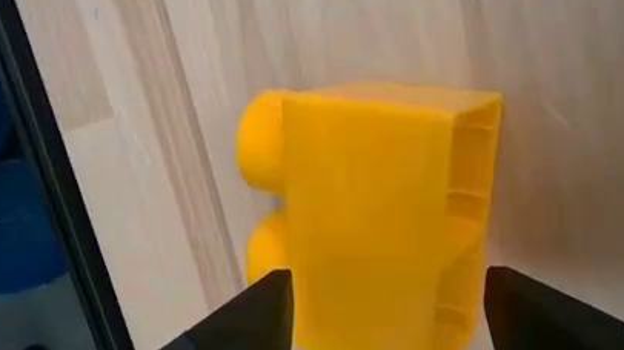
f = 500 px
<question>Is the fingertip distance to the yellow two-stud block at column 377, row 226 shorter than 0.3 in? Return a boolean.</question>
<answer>false</answer>
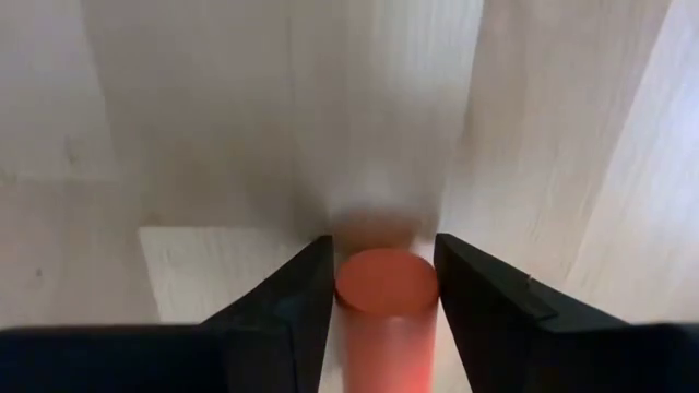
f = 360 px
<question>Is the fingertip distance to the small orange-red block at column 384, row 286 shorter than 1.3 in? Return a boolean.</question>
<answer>true</answer>
